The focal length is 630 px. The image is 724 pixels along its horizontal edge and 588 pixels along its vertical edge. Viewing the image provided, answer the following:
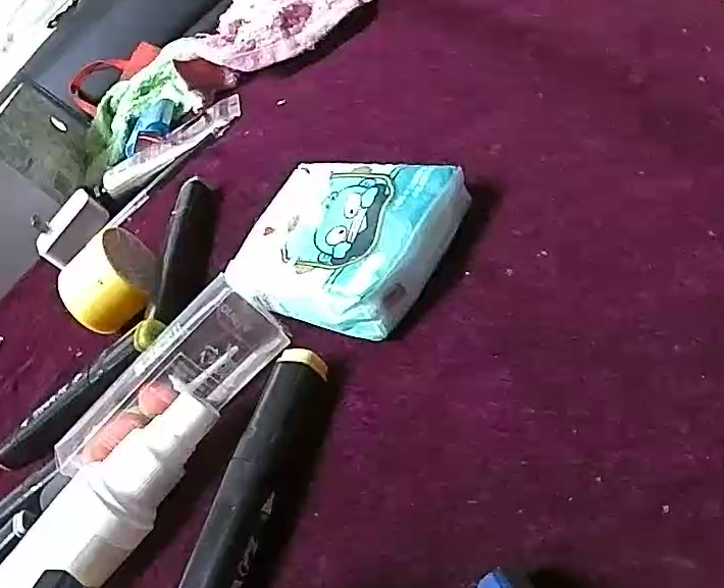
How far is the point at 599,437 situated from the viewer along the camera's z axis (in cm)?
12.5

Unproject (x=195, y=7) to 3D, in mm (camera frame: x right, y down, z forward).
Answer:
(-346, -664, 1289)

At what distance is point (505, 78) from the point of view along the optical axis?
0.228 m

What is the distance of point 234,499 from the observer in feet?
0.505

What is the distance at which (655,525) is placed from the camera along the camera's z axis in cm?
10.6

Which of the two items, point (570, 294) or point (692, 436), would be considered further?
point (570, 294)

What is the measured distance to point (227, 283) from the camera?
21.5 cm

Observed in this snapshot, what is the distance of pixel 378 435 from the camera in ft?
0.522

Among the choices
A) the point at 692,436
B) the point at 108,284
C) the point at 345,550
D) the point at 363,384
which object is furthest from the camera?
the point at 108,284

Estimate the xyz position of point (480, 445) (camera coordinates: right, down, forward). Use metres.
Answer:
(0.028, 0.034, 0.140)

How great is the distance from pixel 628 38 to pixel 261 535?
0.204 metres

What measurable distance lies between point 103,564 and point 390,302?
118 mm

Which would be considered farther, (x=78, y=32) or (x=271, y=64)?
(x=78, y=32)

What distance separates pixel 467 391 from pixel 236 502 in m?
0.066

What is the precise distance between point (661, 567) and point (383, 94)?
0.750 feet

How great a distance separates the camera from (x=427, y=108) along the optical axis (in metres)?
0.246

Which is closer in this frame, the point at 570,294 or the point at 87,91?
the point at 570,294

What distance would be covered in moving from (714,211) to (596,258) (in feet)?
0.114

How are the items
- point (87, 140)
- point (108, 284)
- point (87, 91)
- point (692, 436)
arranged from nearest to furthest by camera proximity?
1. point (692, 436)
2. point (108, 284)
3. point (87, 140)
4. point (87, 91)

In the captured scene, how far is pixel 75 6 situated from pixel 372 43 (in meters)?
1.343

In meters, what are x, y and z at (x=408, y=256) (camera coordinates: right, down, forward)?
(0.013, -0.011, 0.174)

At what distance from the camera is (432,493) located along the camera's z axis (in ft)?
0.457

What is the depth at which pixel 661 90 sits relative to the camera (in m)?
0.175
